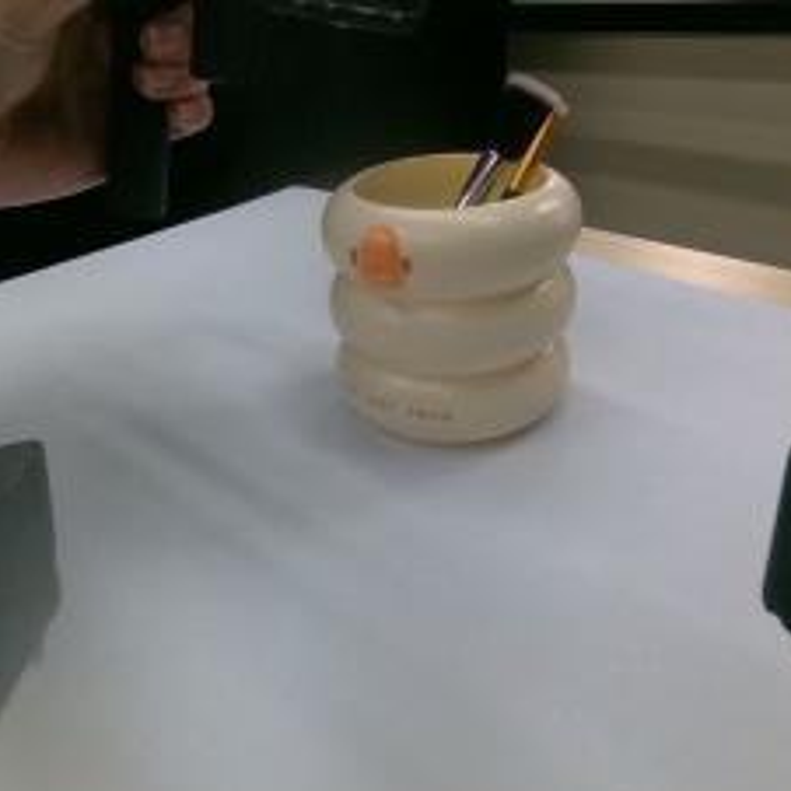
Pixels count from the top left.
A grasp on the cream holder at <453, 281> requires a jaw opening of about 96 mm.
